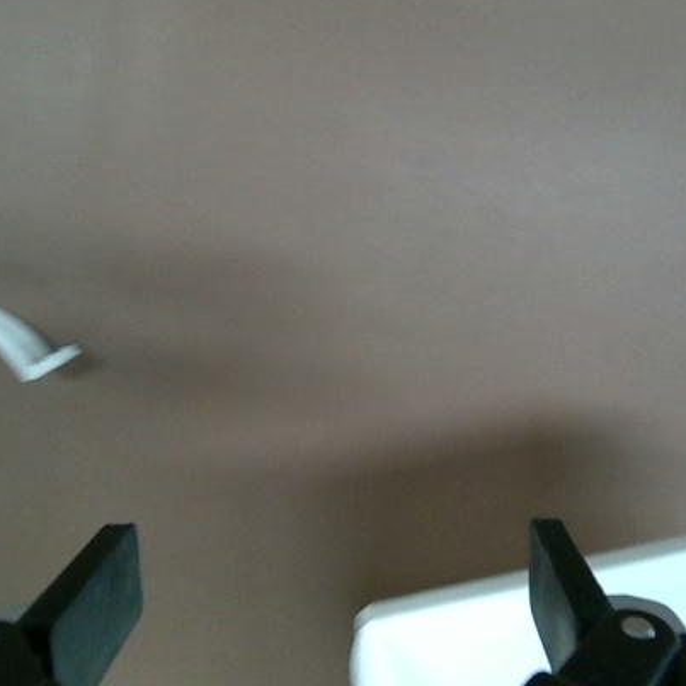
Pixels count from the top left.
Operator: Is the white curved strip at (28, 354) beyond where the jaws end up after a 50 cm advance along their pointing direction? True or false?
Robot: False.
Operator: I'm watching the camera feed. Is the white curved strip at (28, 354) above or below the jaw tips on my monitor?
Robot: Above.
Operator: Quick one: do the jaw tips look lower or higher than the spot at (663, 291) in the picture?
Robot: Lower.
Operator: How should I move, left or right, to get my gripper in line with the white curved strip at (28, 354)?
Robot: Left.
